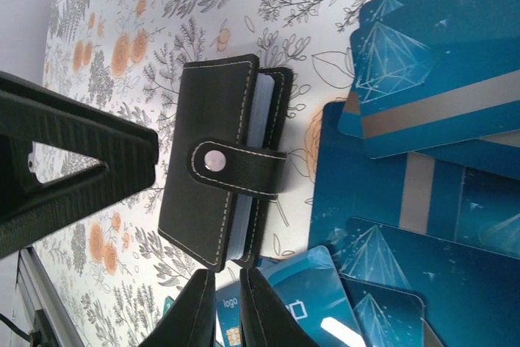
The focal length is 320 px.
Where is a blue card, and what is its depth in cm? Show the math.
Location: (474, 284)
Edge pixels: (426, 319), (447, 240)
Apparent size = sqrt((447 - 426)^2 + (319 - 240)^2) = 82 px
Physical size ≈ 2.7 cm
Distance = focal length * physical size / apparent size = 320 * 2.7 / 82 = 10.5 cm
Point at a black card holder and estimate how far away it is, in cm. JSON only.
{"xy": [218, 81], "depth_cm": 16.1}
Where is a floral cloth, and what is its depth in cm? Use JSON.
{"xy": [125, 38], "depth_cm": 30.4}
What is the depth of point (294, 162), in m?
0.151
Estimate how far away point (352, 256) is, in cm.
12.5
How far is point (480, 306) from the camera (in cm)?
9.4
